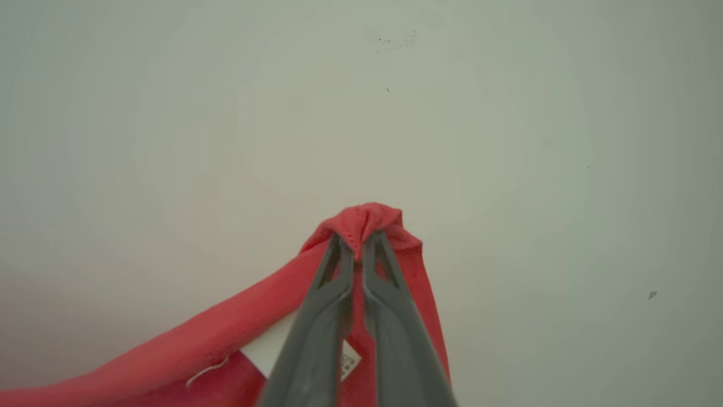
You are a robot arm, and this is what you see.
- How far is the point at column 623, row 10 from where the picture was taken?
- ~206 millimeters
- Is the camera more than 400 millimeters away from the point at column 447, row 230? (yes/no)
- no
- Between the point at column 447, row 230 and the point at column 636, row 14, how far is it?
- ~176 millimeters
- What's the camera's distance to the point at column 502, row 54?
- ~216 millimeters
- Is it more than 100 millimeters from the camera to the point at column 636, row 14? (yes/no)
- yes
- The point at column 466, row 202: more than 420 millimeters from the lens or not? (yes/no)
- no
